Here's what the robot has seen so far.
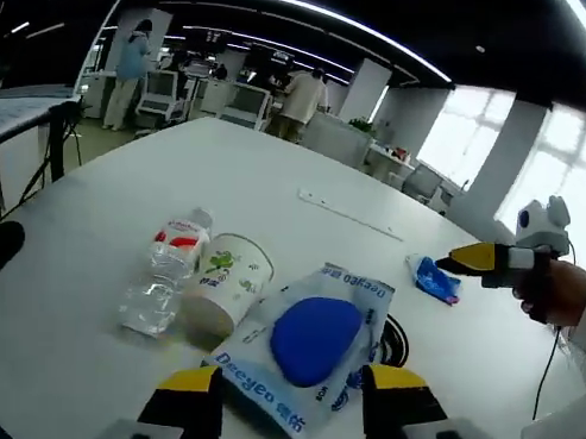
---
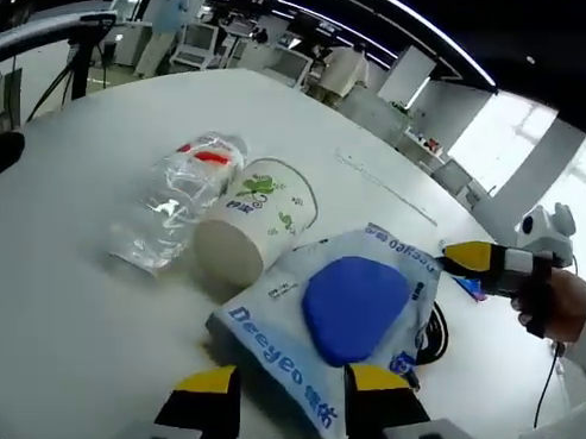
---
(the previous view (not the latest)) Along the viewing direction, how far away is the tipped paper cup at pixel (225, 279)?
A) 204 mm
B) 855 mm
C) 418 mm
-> A
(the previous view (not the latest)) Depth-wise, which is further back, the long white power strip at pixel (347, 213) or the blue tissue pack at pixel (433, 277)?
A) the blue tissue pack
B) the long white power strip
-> B
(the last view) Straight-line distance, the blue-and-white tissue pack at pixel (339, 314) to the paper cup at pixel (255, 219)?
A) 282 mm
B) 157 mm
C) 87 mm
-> C
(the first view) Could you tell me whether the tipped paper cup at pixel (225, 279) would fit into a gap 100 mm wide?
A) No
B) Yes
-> B
